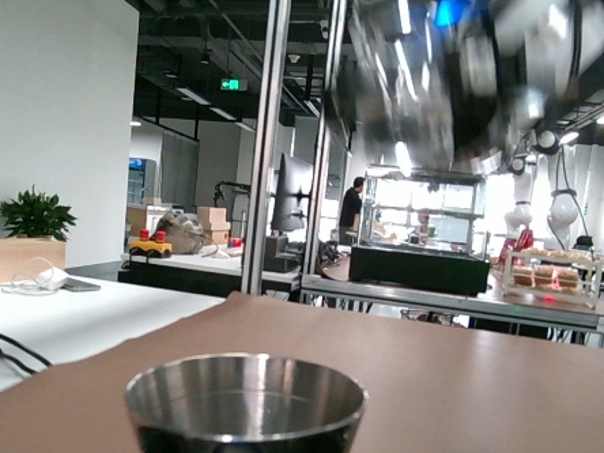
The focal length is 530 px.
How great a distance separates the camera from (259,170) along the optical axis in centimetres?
127.7

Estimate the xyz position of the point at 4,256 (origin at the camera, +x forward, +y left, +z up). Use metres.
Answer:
(1.219, 0.697, -0.070)

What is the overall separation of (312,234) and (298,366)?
172.5 centimetres

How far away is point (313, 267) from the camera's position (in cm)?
191.1

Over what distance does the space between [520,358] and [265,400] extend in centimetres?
89.8

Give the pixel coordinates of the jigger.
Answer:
(246,437)

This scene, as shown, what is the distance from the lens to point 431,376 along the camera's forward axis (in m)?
0.790

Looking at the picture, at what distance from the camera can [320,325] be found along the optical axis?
106.6 centimetres

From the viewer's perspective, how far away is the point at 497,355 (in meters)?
0.967

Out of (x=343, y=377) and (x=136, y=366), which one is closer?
(x=343, y=377)

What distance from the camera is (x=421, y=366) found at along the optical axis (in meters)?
0.837

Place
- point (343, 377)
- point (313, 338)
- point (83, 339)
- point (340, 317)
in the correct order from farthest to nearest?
point (340, 317), point (313, 338), point (83, 339), point (343, 377)

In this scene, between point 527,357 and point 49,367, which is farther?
point 527,357

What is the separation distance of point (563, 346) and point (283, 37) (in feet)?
3.070

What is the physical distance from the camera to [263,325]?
1.011 meters

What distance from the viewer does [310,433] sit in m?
0.128

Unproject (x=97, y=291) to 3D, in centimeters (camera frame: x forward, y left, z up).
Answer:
(121.8, 47.9, -15.3)

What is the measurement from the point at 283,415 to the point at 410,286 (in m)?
1.699
